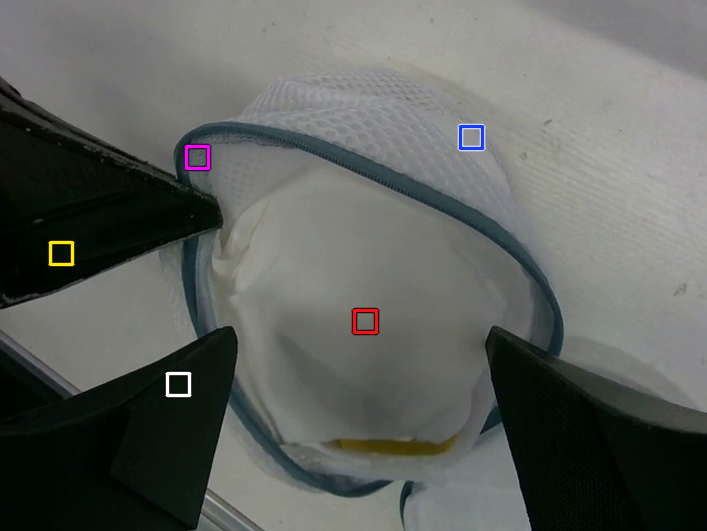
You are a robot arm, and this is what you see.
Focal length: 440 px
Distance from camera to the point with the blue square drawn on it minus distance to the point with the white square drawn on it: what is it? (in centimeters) ~10.7 cm
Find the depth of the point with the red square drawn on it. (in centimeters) ~16.7 cm
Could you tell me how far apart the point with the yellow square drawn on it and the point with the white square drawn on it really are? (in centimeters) ~9.2 cm
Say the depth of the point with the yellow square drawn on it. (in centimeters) ~15.7 cm
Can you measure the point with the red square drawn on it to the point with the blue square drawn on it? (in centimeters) ~10.7 cm
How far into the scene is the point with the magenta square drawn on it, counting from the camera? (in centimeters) ~16.8 cm
